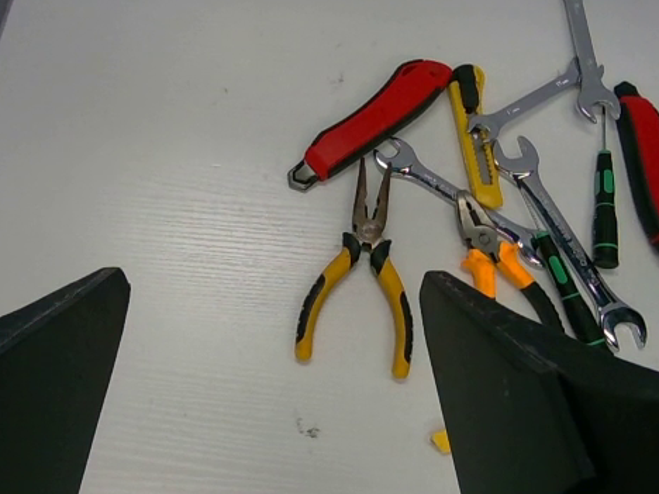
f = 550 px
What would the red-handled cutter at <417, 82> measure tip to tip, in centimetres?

It comes to about 15.8 cm.

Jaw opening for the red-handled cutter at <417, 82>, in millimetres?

Just about 30 mm.

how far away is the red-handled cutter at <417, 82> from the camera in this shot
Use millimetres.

Looks like 434 mm.

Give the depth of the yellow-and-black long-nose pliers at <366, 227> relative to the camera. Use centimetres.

Estimated at 40.5 cm.

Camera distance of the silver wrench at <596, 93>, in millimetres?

Depth: 450 mm.

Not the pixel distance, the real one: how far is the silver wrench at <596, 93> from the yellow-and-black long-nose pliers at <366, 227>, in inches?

I'd say 9.0 in.

